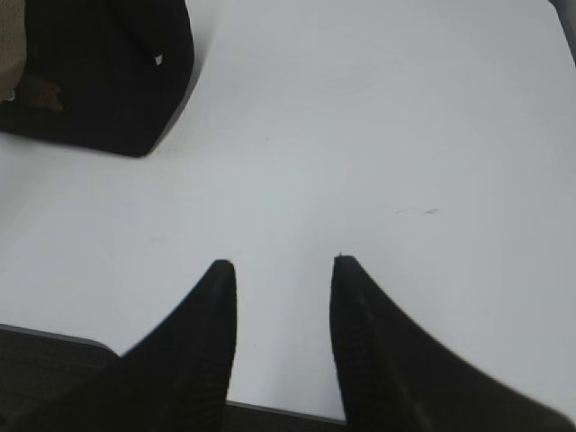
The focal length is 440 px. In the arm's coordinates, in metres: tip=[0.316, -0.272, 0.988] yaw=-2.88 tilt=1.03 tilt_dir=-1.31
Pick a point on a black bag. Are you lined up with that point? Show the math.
Black bag: pixel (109, 73)
Where the gripper would land if lowered vertically: (277, 419)
Offset right in the image ~ -0.146 m
Offset up in the image ~ 0.262 m
Image right, in the arm's axes = (cos(yaw), sin(yaw)) = (cos(-2.88), sin(-2.88)) = (-0.966, -0.259)
Image up, in the arm's axes = (-sin(yaw), cos(yaw)) = (0.259, -0.966)
Move = offset right * image right + offset up * image up = -0.146 * (-0.966, -0.259) + 0.262 * (0.259, -0.966) = (0.209, -0.215) m
New position = tip + move = (0.316, -0.272) + (0.209, -0.215) = (0.525, -0.487) m
Distance to move = sqrt(0.209**2 + (-0.215)**2) = 0.300 m
Lined up (within 0.02 m)? 0.300 >= 0.02, so no
